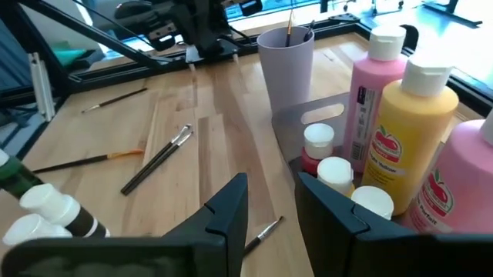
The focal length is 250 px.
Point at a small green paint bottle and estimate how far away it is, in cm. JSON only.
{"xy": [19, 179], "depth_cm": 31.6}
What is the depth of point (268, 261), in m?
0.248
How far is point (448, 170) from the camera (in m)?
0.153
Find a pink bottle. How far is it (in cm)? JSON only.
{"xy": [379, 68], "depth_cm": 21.8}
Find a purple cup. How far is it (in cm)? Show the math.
Position in the image: (286, 61)
Opposite edges: (263, 72), (312, 63)
Span in the image = √((312 − 263)² + (72 − 63)²) = 50 px
True span ≈ 6.8 cm
Depth = focal length × true span / span in the image = 250 × 6.8 / 50 = 34.0 cm
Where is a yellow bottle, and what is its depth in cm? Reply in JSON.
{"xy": [420, 102], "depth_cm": 17.5}
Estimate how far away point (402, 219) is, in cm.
25.2
